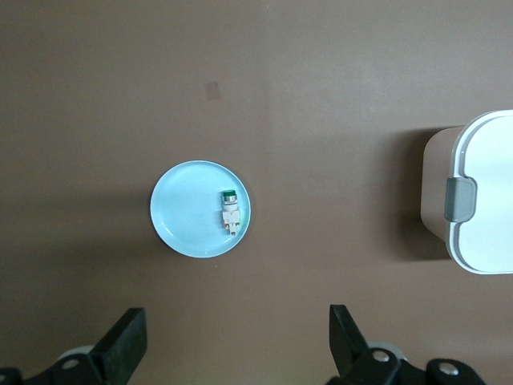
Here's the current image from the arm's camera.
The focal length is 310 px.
Input: Scanning this image left to right, as in English, would you reach the grey latch after or before the centre?
Output: after
Input: In a sideways sweep starting at the far left edge of the camera view, does the gripper line up with the grey latch after or before its current spot?
Output: after
